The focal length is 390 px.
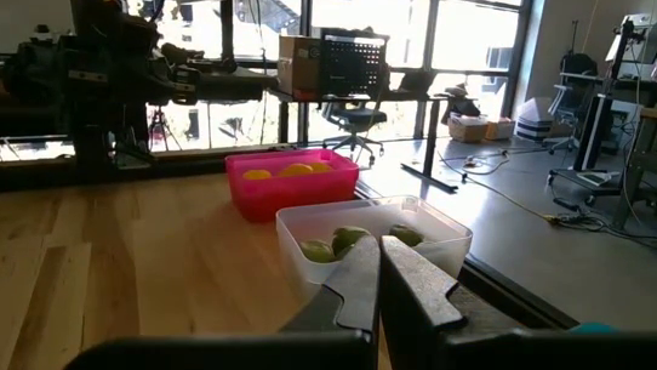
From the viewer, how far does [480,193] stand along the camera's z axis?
3.245 metres

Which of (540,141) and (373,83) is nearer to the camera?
(373,83)

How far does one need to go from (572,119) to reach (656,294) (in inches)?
129.43

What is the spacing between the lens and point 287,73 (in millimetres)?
2488

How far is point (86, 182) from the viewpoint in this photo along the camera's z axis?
0.664 m

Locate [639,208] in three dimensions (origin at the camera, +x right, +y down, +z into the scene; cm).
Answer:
(234.2, 17.3, 283.4)

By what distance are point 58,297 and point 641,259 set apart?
2.894 meters

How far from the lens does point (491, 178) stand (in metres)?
3.602

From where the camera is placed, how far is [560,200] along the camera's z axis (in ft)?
10.085

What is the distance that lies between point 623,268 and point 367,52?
200.3cm

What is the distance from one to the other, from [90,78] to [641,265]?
9.162 ft

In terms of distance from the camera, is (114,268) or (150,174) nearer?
(114,268)

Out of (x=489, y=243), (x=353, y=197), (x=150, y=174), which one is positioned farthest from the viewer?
(x=489, y=243)

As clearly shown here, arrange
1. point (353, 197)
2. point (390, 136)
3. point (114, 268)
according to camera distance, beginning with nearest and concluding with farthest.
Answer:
point (114, 268)
point (353, 197)
point (390, 136)

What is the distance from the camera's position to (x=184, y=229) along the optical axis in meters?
0.529

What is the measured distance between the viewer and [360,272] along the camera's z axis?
8.0cm

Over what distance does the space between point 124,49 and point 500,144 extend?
4910mm

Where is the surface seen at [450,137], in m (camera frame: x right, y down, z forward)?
(1.533, -0.593, 4.878)

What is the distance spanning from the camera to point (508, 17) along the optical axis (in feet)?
15.642

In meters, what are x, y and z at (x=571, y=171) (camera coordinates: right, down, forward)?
(2.217, -0.122, 3.473)

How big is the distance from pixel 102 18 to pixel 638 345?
25.65 inches

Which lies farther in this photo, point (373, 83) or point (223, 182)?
point (373, 83)

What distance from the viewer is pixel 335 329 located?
59mm
